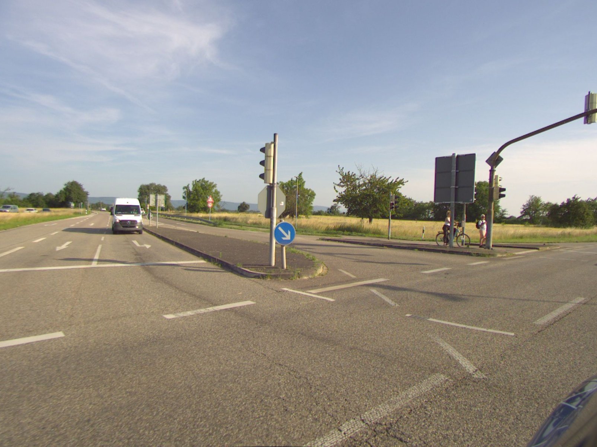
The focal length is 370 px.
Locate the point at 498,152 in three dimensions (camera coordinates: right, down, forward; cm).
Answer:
(928, -318, 1787)

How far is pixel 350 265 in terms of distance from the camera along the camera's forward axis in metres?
11.8

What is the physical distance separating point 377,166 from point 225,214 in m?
23.9

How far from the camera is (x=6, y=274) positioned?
886cm

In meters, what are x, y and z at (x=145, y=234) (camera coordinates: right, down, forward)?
(-10.81, 0.73, 25.61)

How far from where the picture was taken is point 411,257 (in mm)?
14516

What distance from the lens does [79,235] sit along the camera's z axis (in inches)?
907

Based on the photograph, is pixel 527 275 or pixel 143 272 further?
pixel 527 275

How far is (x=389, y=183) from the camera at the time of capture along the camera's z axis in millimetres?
45447

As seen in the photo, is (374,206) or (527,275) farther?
(374,206)

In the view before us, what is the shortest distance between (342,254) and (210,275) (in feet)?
22.7

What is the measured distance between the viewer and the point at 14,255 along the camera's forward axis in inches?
506

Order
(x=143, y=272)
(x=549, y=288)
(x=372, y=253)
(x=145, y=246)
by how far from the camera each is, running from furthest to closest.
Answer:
(x=145, y=246)
(x=372, y=253)
(x=143, y=272)
(x=549, y=288)

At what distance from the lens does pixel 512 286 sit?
28.4ft

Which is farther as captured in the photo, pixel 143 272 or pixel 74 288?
pixel 143 272

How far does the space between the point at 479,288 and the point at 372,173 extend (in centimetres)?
4087

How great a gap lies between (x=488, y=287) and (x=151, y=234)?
21309 mm

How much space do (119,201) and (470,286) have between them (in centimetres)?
2489

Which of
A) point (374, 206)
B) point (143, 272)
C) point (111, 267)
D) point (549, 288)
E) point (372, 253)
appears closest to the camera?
point (549, 288)

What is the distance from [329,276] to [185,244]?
930 cm

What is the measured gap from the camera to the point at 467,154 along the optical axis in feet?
59.7

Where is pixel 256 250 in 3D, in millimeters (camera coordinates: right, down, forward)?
(-1651, 998, 14438)

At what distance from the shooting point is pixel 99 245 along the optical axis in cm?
1698
